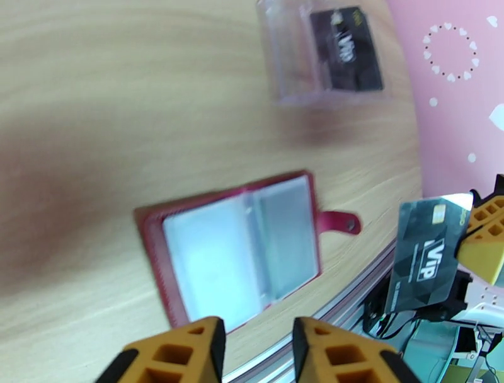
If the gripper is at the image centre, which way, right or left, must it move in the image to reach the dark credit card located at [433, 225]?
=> right
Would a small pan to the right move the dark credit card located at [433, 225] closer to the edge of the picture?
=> no
